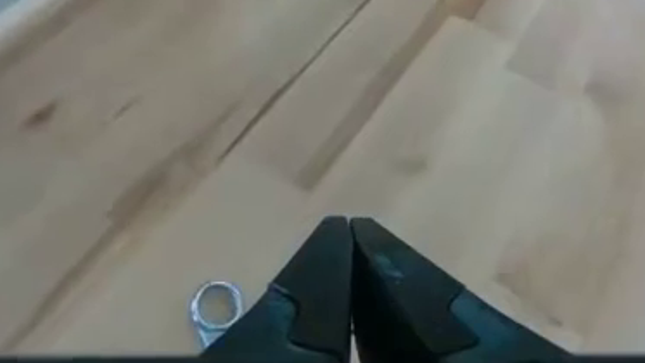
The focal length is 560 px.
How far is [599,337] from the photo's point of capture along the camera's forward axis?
24.6 cm

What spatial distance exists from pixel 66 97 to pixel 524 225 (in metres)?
0.230

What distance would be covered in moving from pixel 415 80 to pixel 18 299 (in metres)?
0.217

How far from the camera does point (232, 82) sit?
0.288m

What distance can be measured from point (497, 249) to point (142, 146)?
0.171 metres

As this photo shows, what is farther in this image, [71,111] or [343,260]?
[71,111]

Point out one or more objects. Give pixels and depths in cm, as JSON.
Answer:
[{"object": "small silver wrench", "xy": [211, 313], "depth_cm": 22.8}]

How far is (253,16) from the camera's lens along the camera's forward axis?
0.313m

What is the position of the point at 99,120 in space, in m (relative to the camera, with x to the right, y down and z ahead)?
(-0.108, -0.030, 0.265)

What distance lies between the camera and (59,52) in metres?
0.282

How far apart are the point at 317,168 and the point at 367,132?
1.36 inches

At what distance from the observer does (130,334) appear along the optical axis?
0.220m

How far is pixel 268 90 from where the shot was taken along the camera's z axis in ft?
0.946

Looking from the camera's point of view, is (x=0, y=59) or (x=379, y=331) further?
(x=0, y=59)

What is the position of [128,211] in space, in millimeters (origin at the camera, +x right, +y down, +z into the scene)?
(-86, 13, 245)

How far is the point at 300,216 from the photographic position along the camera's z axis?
25.5 centimetres

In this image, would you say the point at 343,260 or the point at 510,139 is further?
the point at 510,139

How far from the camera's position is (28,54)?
0.914 feet
